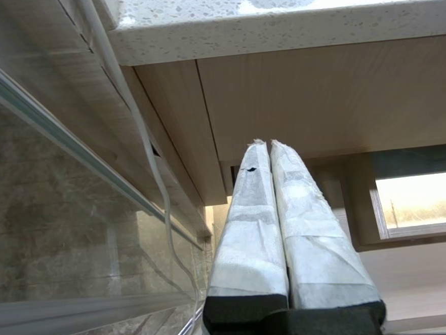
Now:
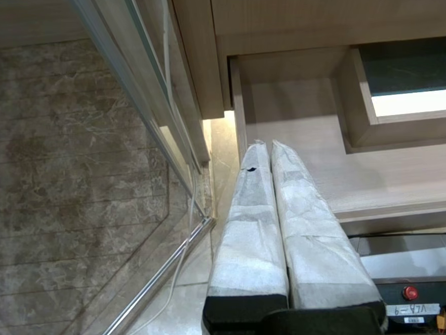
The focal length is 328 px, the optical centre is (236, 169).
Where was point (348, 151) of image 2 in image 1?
[356, 248]
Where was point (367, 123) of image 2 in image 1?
[378, 233]
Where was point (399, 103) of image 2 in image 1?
[409, 191]
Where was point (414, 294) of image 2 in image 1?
out of view
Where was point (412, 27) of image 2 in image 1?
[427, 141]
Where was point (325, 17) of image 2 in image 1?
[338, 143]
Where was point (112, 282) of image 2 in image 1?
out of view
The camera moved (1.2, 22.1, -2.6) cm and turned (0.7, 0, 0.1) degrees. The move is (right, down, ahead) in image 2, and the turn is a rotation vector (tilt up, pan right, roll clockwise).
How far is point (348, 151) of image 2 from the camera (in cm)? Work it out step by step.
In image 1: (356, 248)
Lens distortion: small
Without the rotation = (356, 248) rotated by (-0.7, 0, -0.1) degrees = (357, 252)
Parallax in y = 252 - 151 = 101 px
Pixels from centre = 252 - 169 = 83 px
Depth = (focal length * move down - pixels from centre * move ahead) / parallax = (328 * 22.1 - 83 * (-2.6)) / 101 = (7248.8 - (-215.8)) / 101 = 7464.6 / 101 = 73.9 cm
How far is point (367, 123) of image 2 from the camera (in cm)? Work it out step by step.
In image 1: (378, 233)
Lens distortion: small
Without the rotation = (378, 233) rotated by (-0.7, 0, -0.1) degrees = (378, 237)
Parallax in y = 237 - 123 = 114 px
Pixels from centre = 237 - 169 = 68 px
Depth = (focal length * move down - pixels from centre * move ahead) / parallax = (328 * 22.1 - 68 * (-2.6)) / 114 = (7248.8 - (-176.8)) / 114 = 7425.6 / 114 = 65.1 cm
